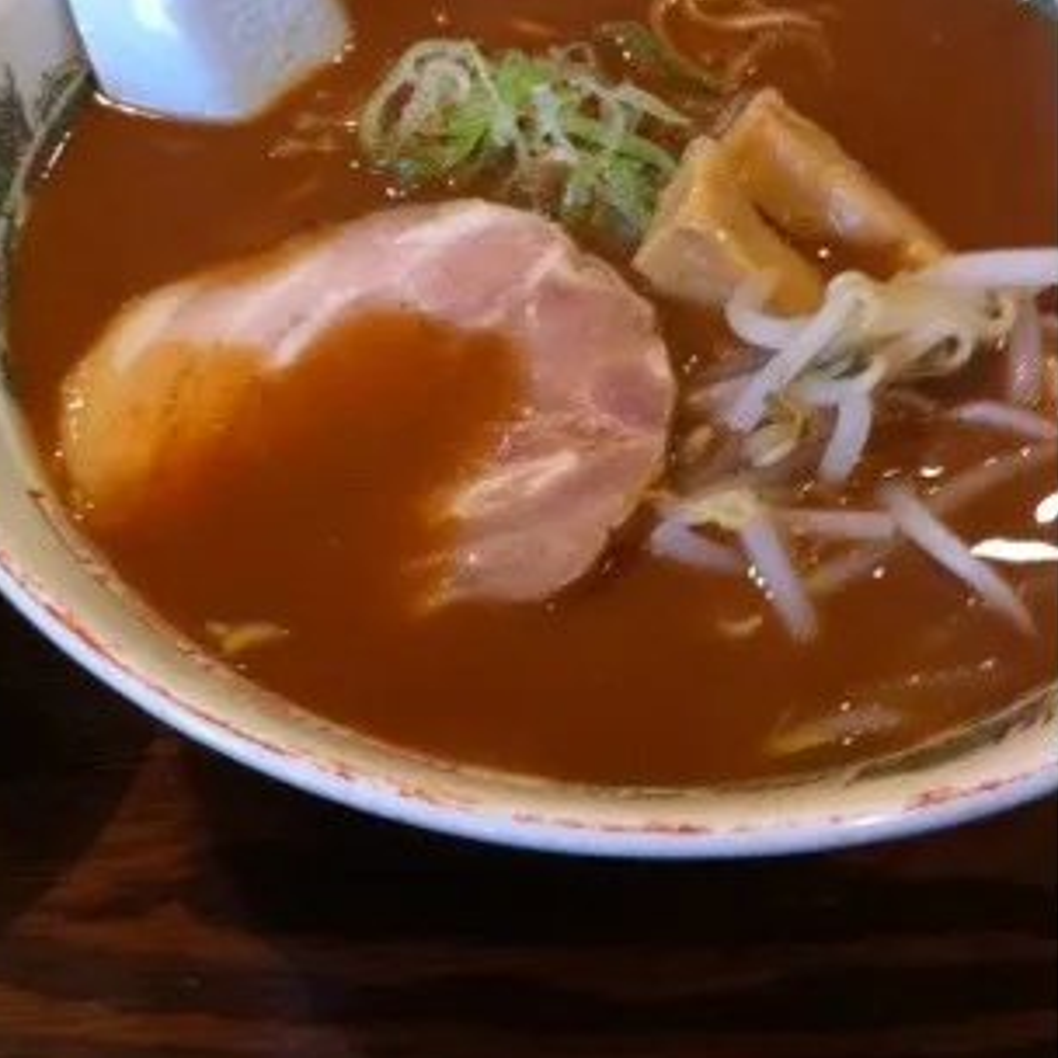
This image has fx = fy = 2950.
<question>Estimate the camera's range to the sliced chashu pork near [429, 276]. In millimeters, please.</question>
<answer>467 millimeters</answer>
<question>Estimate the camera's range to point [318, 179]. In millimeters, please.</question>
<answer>488 millimeters</answer>
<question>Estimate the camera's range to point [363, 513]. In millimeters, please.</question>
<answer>444 millimeters</answer>
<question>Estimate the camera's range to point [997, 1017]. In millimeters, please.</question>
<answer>446 millimeters</answer>
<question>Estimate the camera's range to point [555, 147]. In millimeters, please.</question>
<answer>478 millimeters</answer>
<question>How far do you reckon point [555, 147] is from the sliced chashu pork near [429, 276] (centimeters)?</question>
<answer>3.2 centimeters</answer>
